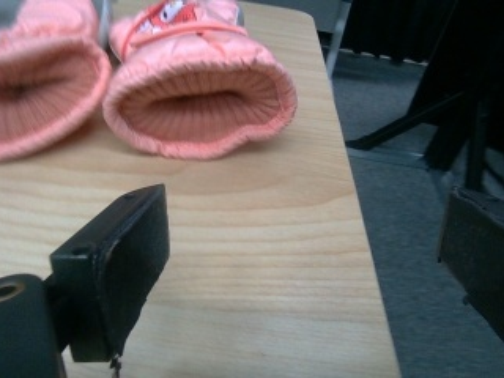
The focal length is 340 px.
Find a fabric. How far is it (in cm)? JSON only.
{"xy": [200, 98], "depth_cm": 18.3}
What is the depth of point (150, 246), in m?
0.09
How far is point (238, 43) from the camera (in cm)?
16.7
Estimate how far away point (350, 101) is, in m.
1.61
